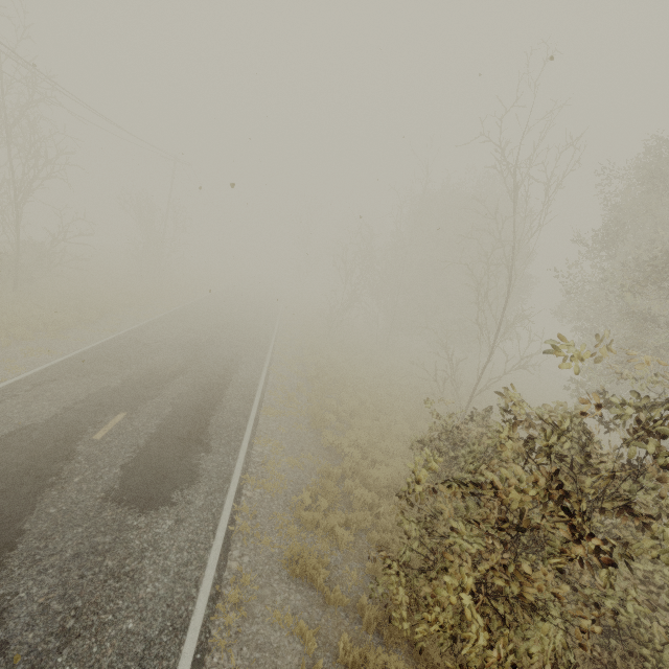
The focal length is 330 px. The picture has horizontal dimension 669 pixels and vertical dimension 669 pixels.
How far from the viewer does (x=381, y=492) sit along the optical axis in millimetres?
9914

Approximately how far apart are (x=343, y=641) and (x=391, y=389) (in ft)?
43.5

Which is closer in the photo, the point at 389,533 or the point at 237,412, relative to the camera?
the point at 389,533

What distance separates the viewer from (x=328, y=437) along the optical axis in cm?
1144

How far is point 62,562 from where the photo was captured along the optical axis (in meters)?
5.44

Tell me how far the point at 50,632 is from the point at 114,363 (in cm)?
1002

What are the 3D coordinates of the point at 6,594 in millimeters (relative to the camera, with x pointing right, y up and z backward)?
(-4734, -3752, -4832)

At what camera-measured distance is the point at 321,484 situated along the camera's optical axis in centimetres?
856

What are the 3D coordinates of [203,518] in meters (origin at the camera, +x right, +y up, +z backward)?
(-2.79, -3.92, -7.10)

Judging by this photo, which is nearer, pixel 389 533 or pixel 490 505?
pixel 490 505

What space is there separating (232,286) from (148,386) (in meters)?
32.1

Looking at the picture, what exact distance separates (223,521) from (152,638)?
94.7 inches

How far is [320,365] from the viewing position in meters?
20.1

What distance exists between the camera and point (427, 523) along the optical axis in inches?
220

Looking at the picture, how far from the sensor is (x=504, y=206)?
29.3m

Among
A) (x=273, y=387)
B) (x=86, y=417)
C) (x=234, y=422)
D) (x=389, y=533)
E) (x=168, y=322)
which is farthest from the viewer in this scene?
(x=168, y=322)

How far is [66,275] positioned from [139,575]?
26.6 meters

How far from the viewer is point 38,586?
503 centimetres

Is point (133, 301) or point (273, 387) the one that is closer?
point (273, 387)

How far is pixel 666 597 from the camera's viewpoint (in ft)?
19.2

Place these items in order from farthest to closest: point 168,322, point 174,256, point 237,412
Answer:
point 174,256
point 168,322
point 237,412

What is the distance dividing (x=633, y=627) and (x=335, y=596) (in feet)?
17.4

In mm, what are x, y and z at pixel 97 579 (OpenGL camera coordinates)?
(-3796, -3930, -5363)
